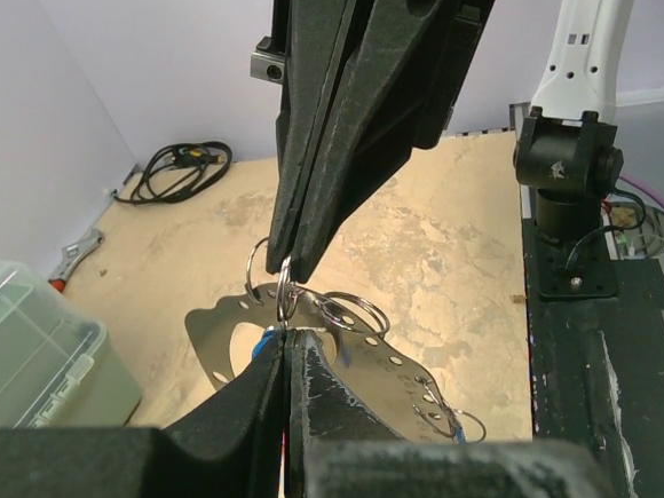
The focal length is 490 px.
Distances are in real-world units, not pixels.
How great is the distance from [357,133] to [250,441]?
0.086 meters

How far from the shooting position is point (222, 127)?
36.17 inches

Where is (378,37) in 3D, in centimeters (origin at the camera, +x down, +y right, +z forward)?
(-5.5, 1.2, 12.9)

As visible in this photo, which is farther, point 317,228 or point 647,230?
point 647,230

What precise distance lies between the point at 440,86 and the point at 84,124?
892 millimetres

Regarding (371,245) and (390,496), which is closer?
(390,496)

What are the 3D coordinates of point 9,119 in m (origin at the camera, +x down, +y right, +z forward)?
(-0.202, -0.505, 0.754)

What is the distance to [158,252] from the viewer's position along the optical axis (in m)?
0.745

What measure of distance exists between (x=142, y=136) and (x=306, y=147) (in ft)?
3.114

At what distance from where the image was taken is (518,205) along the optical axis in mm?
614

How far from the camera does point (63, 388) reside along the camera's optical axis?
42.3 cm

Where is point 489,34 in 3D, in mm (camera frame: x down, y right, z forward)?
(-305, 224, 707)

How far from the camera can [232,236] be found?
2.372 ft

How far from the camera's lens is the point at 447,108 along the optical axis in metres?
0.177

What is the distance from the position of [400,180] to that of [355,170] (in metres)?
0.567

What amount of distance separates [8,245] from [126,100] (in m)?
0.350

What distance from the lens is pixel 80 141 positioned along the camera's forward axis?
88.4 cm

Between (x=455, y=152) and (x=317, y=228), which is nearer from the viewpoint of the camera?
(x=317, y=228)

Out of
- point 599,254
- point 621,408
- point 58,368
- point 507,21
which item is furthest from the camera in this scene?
point 507,21

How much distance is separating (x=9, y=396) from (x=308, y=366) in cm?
39.1

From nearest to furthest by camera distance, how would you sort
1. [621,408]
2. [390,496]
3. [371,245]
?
[390,496] → [621,408] → [371,245]

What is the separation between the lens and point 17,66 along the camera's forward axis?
77.3 cm

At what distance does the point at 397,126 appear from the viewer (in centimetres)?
17.3
